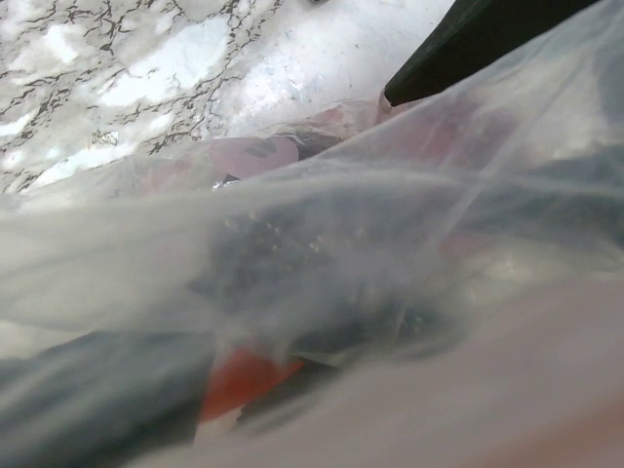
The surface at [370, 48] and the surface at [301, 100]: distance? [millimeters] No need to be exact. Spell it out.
Fifty-seven millimetres
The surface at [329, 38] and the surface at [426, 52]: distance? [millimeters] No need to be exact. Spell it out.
Ninety-four millimetres
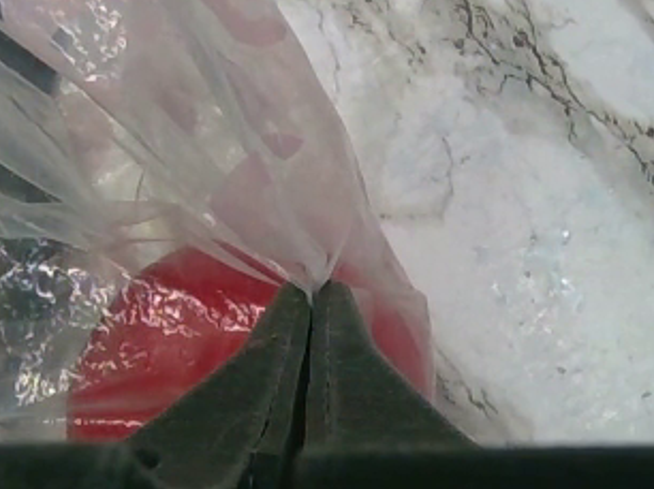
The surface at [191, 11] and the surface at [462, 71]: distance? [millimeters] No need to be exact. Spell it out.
Eighty millimetres
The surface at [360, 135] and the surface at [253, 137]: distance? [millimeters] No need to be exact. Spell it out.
Thirty millimetres
